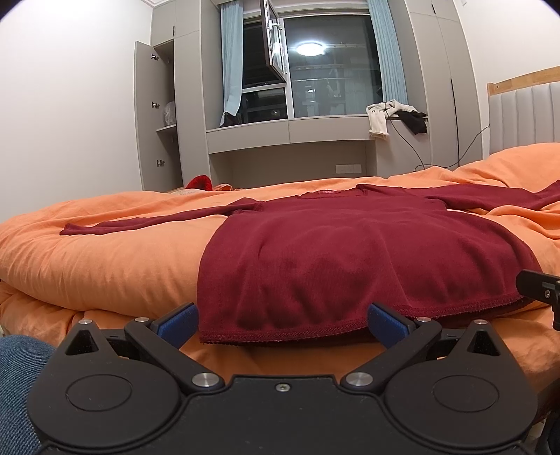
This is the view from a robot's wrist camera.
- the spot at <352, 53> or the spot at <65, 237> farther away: The spot at <352, 53>
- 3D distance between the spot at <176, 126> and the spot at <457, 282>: 2.45 m
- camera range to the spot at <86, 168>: 1.36 m
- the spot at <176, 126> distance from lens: 2.06 m
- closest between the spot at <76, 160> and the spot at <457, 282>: The spot at <457, 282>
